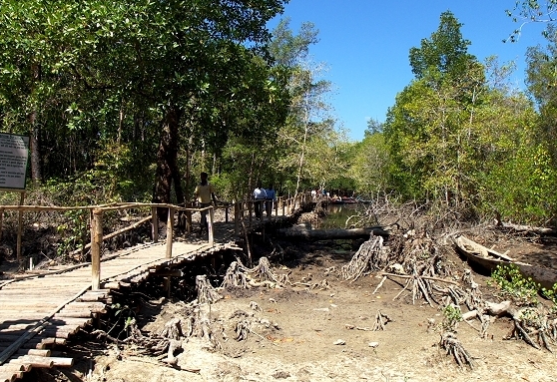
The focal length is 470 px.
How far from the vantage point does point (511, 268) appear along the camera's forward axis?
27.5 feet

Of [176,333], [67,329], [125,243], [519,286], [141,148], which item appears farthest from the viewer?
[141,148]

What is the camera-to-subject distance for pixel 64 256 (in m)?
8.57

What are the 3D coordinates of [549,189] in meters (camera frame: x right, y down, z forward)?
(7.70, -0.06, 13.17)

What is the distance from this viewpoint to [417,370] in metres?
5.89

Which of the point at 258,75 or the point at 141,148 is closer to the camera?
the point at 258,75

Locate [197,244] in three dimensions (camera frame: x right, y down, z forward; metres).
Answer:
(-1.75, 1.15, 10.20)

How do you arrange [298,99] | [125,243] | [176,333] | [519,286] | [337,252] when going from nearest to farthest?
[176,333]
[519,286]
[125,243]
[337,252]
[298,99]

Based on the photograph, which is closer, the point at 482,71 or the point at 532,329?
the point at 532,329

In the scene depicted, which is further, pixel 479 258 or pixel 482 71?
pixel 482 71

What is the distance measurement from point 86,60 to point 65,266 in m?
3.57

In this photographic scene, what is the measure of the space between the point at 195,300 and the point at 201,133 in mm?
3930

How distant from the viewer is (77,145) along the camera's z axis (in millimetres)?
17191

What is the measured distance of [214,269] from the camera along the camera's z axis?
1064 centimetres

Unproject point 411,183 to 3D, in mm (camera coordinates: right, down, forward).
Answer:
(5341, -333, 18673)

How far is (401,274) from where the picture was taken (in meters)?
10.6

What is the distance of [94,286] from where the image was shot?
5808 millimetres

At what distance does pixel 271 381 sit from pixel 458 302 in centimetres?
439

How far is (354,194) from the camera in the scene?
178 feet

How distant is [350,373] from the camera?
5.77 m

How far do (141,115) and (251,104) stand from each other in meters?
4.55

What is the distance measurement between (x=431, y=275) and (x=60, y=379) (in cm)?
782

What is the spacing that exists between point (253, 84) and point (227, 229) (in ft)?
18.9
